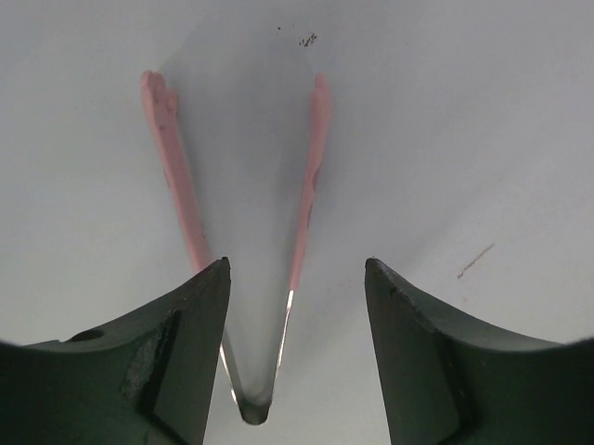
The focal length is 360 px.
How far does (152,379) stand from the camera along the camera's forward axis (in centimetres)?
7.3

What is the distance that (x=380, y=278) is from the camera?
0.12 metres

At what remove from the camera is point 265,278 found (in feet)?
0.62

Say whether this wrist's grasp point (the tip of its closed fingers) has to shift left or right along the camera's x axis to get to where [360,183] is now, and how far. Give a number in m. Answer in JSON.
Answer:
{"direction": "right", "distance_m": 0.032}

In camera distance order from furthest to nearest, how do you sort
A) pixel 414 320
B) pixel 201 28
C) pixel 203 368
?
pixel 201 28 > pixel 203 368 > pixel 414 320

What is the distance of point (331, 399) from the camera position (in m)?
0.21

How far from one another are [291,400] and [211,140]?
0.15 meters

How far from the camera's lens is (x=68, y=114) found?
16.5 cm

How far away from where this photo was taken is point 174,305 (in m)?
0.10

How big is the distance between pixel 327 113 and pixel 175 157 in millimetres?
74

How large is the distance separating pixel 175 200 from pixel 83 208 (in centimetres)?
4.6

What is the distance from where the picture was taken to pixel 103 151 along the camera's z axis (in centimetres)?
17.0

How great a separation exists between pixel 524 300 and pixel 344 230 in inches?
4.36

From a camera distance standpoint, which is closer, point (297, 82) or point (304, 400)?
point (297, 82)

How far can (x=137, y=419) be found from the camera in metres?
0.07

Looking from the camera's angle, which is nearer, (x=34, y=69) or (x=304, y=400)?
(x=34, y=69)

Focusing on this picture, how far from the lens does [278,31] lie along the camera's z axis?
0.530 feet

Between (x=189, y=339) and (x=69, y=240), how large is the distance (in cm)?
12.1

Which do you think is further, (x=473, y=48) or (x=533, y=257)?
(x=533, y=257)

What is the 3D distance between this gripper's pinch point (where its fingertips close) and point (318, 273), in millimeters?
43

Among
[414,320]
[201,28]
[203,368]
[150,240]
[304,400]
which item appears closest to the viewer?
[414,320]

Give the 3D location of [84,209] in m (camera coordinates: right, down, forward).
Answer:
(-0.105, -0.008, 0.176)

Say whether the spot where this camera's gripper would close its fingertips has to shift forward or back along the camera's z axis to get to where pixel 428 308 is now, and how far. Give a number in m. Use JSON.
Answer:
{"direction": "back", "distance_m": 0.056}

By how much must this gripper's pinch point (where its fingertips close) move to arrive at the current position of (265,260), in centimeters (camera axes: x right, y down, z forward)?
(-1.6, 0.1, 3.7)

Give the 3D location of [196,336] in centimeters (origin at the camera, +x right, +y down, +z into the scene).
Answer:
(-2.9, 3.2, 10.2)

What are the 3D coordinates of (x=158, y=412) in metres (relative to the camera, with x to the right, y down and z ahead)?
(-0.030, 0.039, 0.075)

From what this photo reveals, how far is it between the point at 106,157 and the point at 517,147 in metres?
0.20
